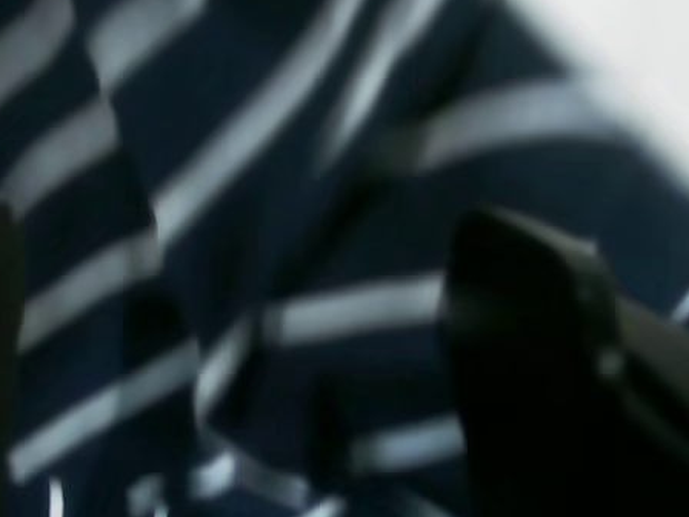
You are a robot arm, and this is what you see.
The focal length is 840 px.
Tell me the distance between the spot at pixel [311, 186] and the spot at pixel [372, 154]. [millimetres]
15 millimetres.

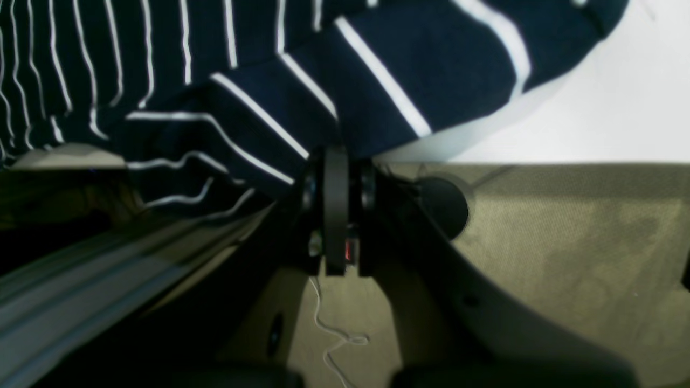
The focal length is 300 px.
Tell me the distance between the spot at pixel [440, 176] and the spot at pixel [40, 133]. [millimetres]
808 millimetres.

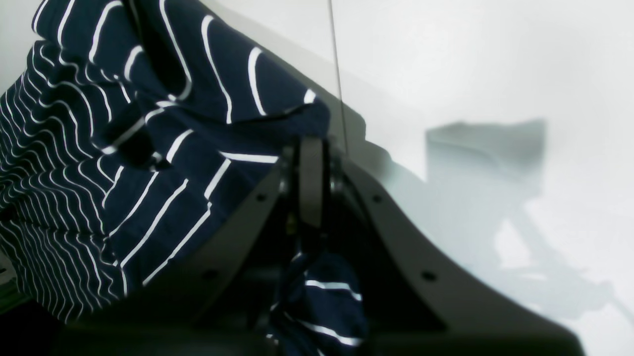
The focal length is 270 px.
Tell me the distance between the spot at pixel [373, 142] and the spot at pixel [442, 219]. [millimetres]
52 millimetres.

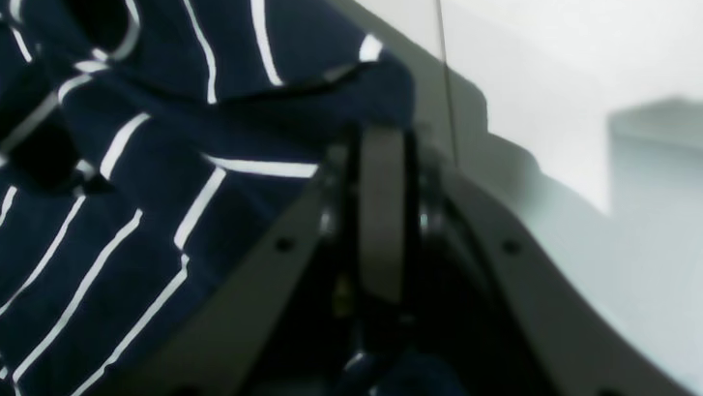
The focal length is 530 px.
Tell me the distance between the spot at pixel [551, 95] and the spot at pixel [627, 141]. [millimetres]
21 millimetres.

